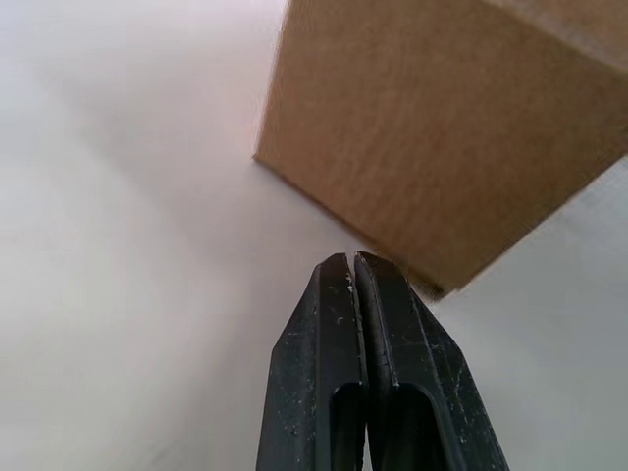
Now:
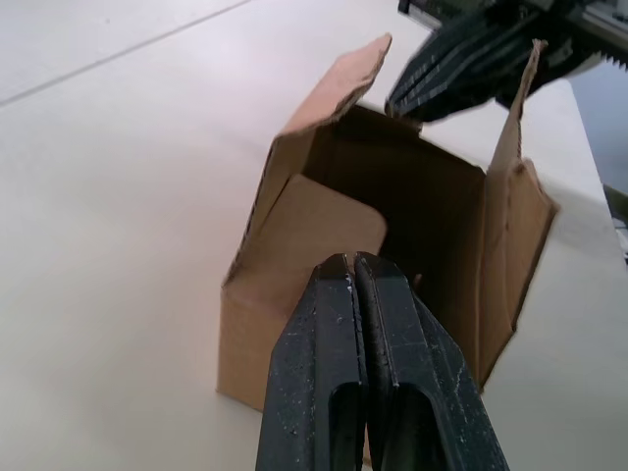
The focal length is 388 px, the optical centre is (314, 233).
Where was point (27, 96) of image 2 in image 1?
out of view
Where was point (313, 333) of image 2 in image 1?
on the gripper
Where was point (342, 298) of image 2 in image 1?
on the gripper
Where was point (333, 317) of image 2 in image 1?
on the gripper
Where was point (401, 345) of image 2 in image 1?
on the gripper
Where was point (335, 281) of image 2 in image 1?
on the gripper
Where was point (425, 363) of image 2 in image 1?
on the gripper
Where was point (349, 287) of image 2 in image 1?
on the gripper
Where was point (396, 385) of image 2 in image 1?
on the gripper
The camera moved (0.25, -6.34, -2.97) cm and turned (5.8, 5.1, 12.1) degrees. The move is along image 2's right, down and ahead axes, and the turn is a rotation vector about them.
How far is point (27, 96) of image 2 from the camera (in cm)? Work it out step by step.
Same point in image 1: out of view, so can't triangulate
Estimated depth ≈ 21.9 cm
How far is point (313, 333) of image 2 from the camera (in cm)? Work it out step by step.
Same point in image 1: it moves with the camera, so can't triangulate
Estimated depth ≈ 6.6 cm
